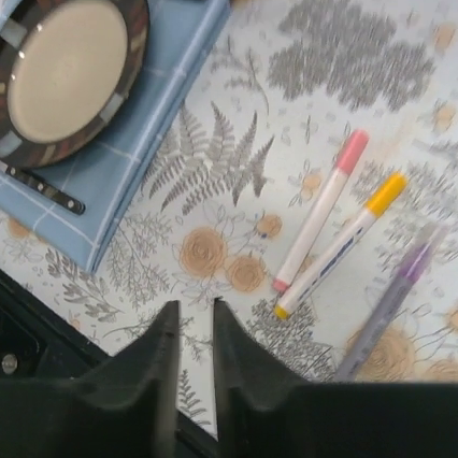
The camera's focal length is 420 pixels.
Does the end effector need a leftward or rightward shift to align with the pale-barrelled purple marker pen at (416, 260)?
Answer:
right
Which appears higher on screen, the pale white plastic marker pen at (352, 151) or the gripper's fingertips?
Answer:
the pale white plastic marker pen at (352, 151)
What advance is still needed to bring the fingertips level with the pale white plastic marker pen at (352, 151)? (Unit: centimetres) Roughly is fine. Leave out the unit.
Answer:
16
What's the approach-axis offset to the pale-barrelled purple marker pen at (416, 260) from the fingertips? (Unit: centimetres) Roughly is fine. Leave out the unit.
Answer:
8
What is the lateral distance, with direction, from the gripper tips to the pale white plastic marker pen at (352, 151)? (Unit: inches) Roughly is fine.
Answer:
right by 4
